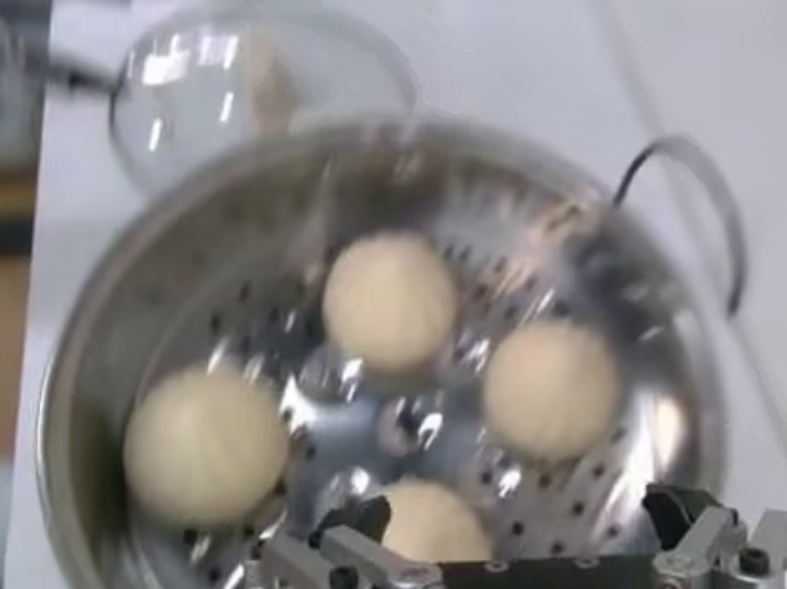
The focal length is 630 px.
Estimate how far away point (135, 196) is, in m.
0.555
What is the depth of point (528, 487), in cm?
33.8
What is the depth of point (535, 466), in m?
0.343
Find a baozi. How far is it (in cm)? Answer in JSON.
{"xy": [389, 300], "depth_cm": 32.9}
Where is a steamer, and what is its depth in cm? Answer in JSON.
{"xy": [84, 381], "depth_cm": 27.2}
